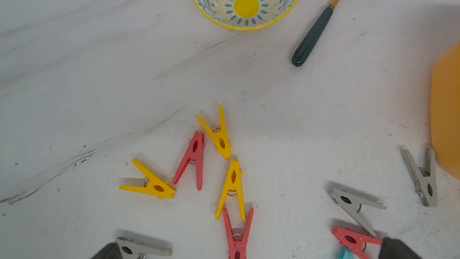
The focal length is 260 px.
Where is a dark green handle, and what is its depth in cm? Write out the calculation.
Location: (305, 48)
Edge pixels: (294, 65), (332, 7)
Span in pixels = √((332 − 294)² + (65 − 7)²) = 69 px
Physical span ≈ 8.5 cm
Depth = focal length × physical span ÷ span in pixels = 260 × 8.5 ÷ 69 = 32.0 cm
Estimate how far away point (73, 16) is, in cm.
32.2
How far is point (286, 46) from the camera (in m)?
0.313
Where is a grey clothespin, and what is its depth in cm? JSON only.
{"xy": [133, 249], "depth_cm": 24.7}
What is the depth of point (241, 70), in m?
0.304
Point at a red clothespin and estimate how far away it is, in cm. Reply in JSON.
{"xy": [354, 240], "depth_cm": 25.2}
